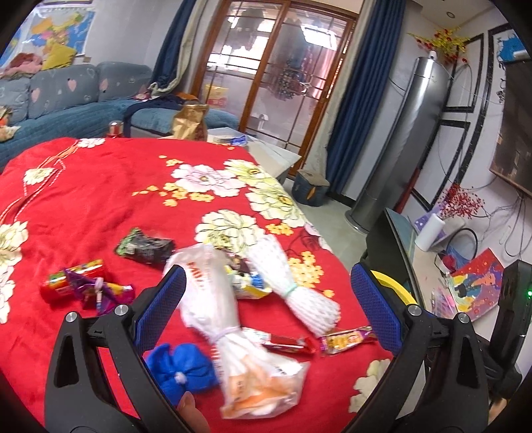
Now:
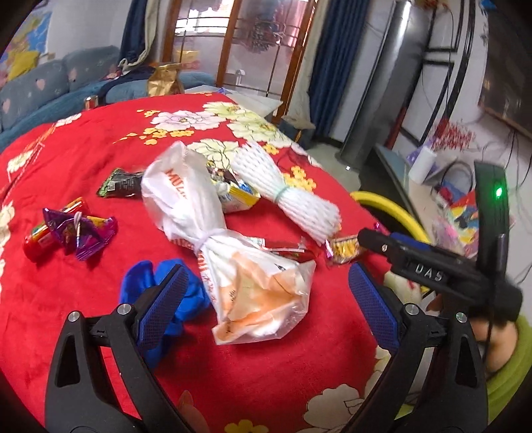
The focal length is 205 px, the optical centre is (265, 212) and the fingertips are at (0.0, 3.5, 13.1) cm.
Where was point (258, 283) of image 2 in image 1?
[261, 380]
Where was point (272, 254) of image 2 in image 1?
[274, 355]
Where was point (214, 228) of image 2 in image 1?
[228, 326]
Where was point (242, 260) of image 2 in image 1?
[250, 362]
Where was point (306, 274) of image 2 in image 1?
[300, 380]
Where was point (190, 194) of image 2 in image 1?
[210, 294]
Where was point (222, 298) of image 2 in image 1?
[230, 385]
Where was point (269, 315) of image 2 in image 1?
[267, 402]
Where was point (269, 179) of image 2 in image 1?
[280, 277]
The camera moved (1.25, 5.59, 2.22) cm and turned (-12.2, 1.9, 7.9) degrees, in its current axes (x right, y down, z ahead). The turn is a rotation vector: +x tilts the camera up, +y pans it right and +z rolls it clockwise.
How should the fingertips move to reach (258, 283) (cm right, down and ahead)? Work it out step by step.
In image 1: (261, 380)
Lens distortion: too large to triangulate
Depth by eye ~ 11.4 cm
Right of the camera ~ -0.4 cm
Down from the camera ~ 4.1 cm
Offset = (right, down, depth) - fingertips = (-0.4, 4.1, 11.4) - (0.0, 3.5, 13.1) = (-0.4, 0.6, -1.7) cm
Between the fingers? yes
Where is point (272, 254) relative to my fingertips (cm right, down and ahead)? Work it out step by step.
In image 1: (274, 355)
Lens distortion: too large to triangulate
Depth by eye ~ 13.6 cm
Right of the camera = (x - centre x) * depth / focal length = (272 - 265) * 13.6 / 205 = 0.5 cm
Down from the camera = (y - centre y) * depth / focal length = (254 - 212) * 13.6 / 205 = 2.8 cm
Offset = (right, down, depth) - fingertips = (0.5, 2.8, 13.6) - (0.0, 3.5, 13.1) = (0.5, -0.7, 0.5) cm
Between the fingers? maybe
